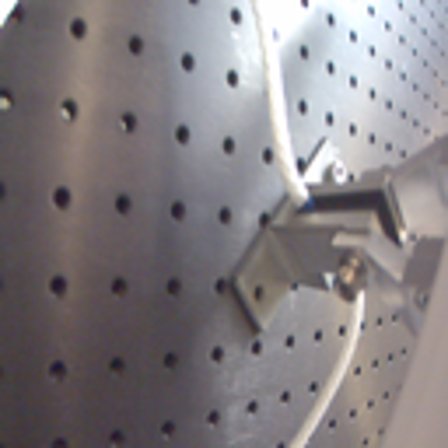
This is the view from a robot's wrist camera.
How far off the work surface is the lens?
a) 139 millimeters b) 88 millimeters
a
